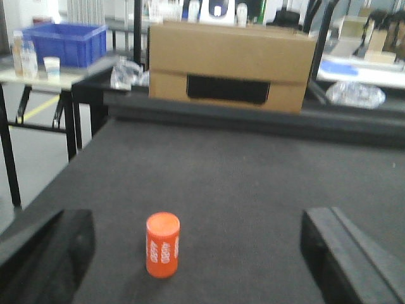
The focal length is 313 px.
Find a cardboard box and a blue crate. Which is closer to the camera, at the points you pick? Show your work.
Cardboard box: at (230, 66), depth ~ 86.4 cm
Blue crate: at (66, 44), depth ~ 138.4 cm
Depths: 86.4 < 138.4
Answer: cardboard box
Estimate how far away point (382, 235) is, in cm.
55.9
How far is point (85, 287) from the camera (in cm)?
41.1
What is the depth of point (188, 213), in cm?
56.9
